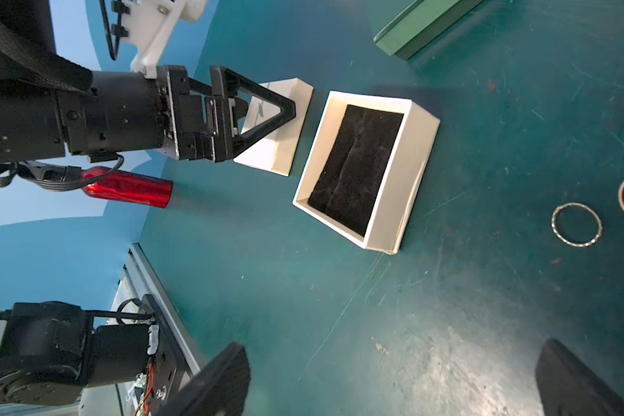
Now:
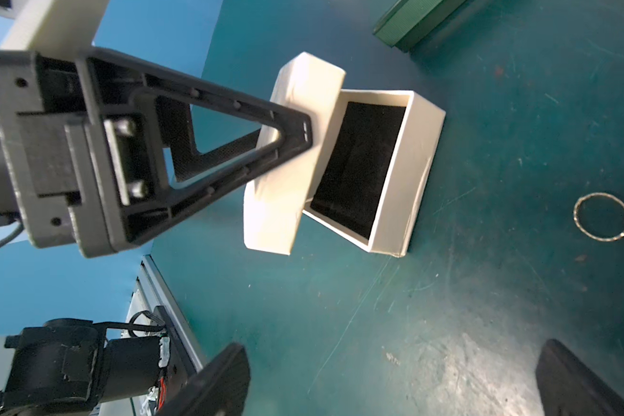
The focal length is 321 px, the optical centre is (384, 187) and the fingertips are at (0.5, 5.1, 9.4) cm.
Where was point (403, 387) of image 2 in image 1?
[390, 375]
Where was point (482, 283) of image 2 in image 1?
[467, 280]
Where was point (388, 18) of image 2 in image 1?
[390, 29]
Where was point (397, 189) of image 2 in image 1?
[392, 190]
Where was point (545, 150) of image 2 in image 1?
[529, 161]
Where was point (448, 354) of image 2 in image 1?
[433, 345]
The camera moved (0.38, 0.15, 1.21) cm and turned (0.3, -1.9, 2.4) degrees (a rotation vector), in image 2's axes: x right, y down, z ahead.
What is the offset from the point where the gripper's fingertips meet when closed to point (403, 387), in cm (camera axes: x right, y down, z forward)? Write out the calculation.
Match in image 1: (390, 375)
Lens distortion: small
Corrected for the turn = (390, 375) rotated by (-0.3, 1.9, -2.4) degrees = (409, 377)
Shift in y = 377 - 387 = -10 px
Pixels from centre = 377 - 187 = 190 px
Depth = (focal length * move down - pixels from centre * move ahead) / shift = (321 * 0.15 - 190 * 1.21) / (-10) = (48.15 - 229.9) / (-10) = -181.75 / (-10) = 18.2 cm
Right of the camera ≈ 1.1 cm
Down from the camera ≈ 10.6 cm
Offset = (right, down, depth) - fingertips = (1.1, 10.6, 18.2) - (0.5, 5.1, 9.4) = (0.6, 5.5, 8.8) cm
Between the fingers? no
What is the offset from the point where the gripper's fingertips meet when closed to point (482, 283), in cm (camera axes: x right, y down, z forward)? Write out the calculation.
Match in image 1: (467, 280)
Lens distortion: small
Corrected for the turn = (467, 280) rotated by (-0.3, 1.9, -2.4) degrees = (483, 279)
Shift in y = 279 - 283 = -4 px, too small to triangulate
Depth by eye ≈ 15.8 cm
Right of the camera ≈ 4.9 cm
Down from the camera ≈ 4.4 cm
Offset = (right, down, depth) - fingertips = (4.9, 4.4, 15.8) - (0.5, 5.1, 9.4) = (4.4, -0.7, 6.4) cm
Between the fingers? no
